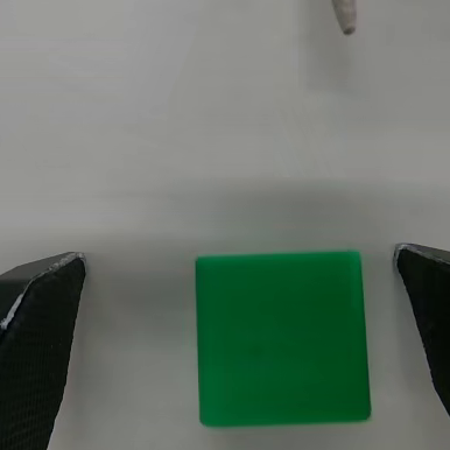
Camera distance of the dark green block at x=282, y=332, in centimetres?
About 8.2 centimetres

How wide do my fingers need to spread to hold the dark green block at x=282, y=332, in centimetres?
About 3.1 centimetres

